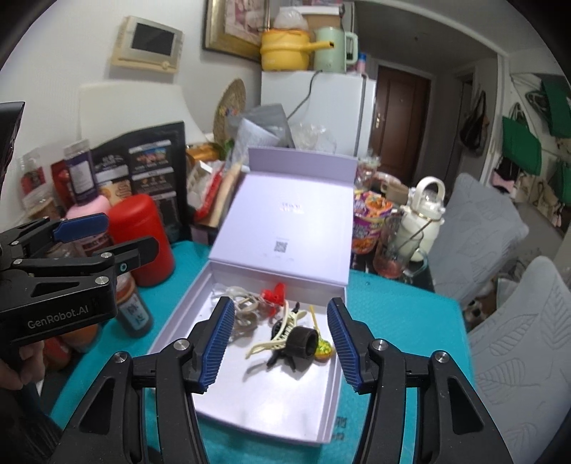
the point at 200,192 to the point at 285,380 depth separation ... 182 mm
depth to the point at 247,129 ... 507 mm
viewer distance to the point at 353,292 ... 364 mm
